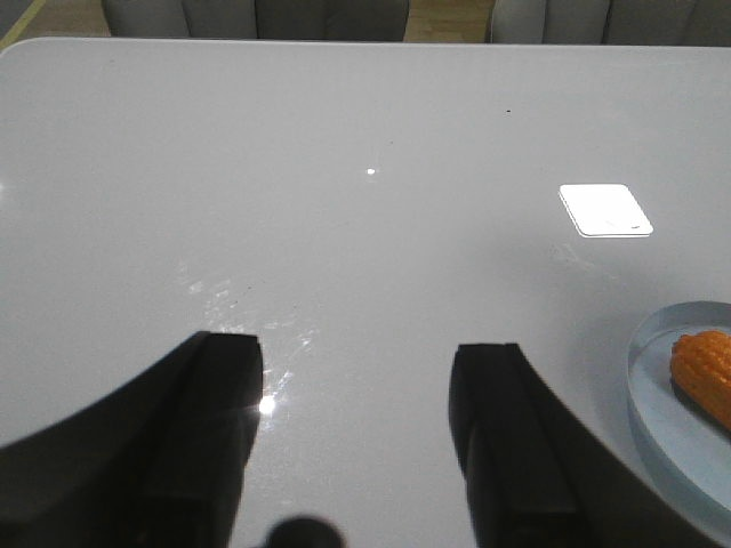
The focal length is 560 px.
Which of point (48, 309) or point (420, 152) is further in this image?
point (420, 152)

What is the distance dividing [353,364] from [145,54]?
56.6cm

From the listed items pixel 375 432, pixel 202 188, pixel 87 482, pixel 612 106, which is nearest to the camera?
pixel 87 482

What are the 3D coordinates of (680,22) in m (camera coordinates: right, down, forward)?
(0.548, -0.395, 0.986)

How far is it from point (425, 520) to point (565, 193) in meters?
0.370

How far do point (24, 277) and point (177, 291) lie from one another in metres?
0.127

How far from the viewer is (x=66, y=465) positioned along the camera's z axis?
68mm

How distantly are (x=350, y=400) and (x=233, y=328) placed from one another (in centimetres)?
11.1

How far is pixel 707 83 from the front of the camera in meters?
0.778

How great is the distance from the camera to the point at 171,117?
2.138 feet

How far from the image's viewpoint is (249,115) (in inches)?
26.15

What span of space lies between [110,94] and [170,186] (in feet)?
0.684

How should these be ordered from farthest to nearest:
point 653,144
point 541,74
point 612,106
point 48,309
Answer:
point 541,74 > point 612,106 > point 653,144 > point 48,309

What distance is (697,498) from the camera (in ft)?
1.149

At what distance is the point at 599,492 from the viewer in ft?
0.246

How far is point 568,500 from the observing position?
0.074 metres

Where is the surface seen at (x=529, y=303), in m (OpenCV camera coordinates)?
(0.137, 0.046, 0.470)

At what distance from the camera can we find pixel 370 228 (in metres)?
0.529

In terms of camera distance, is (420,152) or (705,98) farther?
(705,98)

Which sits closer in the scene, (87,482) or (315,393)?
(87,482)

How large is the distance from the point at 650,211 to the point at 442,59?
14.54 inches

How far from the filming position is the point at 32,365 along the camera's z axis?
0.405m

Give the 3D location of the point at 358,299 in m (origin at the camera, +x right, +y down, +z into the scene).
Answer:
(-0.007, 0.043, 0.464)
